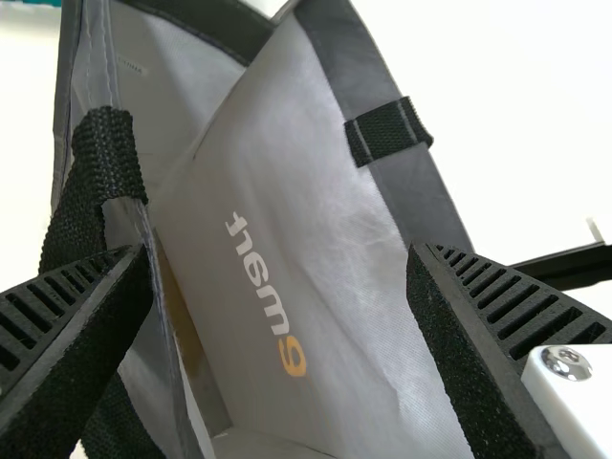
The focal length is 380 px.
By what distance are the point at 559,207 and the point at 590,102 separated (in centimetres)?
11.0

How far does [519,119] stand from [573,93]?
0.054m

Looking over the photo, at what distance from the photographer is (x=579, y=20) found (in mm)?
365

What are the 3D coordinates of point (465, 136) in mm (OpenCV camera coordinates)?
(202, -119, 478)

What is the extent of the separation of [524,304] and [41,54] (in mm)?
623

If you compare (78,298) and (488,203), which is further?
(488,203)

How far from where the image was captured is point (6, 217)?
0.415 m

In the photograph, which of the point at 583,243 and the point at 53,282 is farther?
the point at 583,243

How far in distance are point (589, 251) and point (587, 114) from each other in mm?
142

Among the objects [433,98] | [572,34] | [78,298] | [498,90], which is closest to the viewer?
[78,298]

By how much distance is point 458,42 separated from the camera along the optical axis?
18.11 inches

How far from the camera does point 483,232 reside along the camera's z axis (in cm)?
48.7

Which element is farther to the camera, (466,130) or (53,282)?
(466,130)

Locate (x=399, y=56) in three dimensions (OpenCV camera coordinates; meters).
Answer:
(0.129, -0.241, 0.522)

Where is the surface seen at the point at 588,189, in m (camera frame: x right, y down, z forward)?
(0.296, -0.041, 0.390)

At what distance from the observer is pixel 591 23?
35.9 cm

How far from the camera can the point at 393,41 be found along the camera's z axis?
52.6 cm

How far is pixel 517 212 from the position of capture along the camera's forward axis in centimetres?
44.8

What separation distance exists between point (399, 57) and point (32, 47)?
492mm

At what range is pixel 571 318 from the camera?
0.076 meters

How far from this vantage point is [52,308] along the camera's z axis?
0.269 ft

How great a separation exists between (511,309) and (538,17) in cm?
43.9

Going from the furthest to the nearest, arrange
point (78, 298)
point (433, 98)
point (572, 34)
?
point (433, 98), point (572, 34), point (78, 298)
